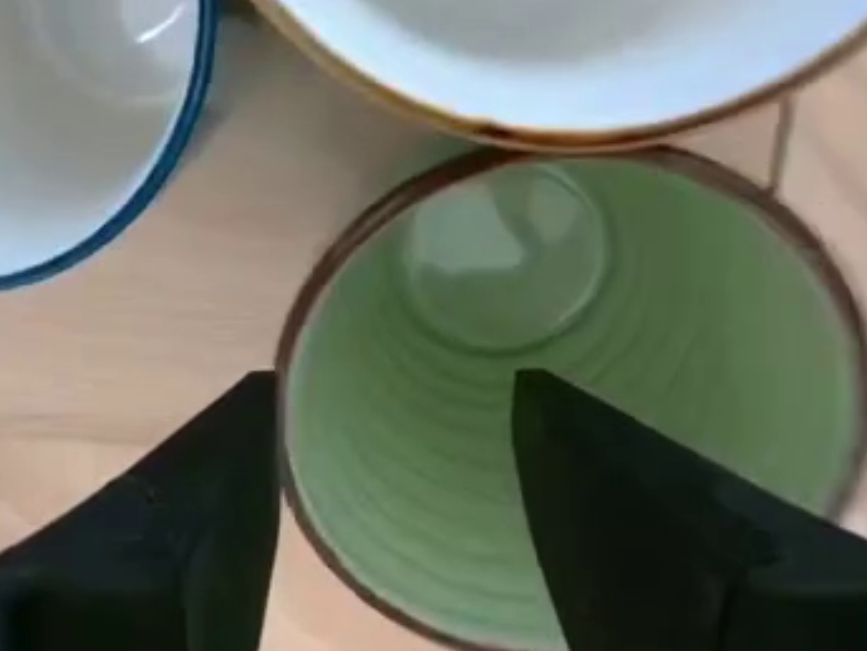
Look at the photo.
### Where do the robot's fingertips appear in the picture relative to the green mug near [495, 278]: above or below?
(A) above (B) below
(B) below

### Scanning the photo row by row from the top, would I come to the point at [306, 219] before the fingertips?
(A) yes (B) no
(A) yes

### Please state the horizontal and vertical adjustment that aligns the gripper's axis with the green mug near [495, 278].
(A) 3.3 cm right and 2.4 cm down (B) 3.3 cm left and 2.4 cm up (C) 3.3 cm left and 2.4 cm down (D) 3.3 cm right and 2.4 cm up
(A) 3.3 cm right and 2.4 cm down

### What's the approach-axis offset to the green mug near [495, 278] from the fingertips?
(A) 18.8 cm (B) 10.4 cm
(B) 10.4 cm

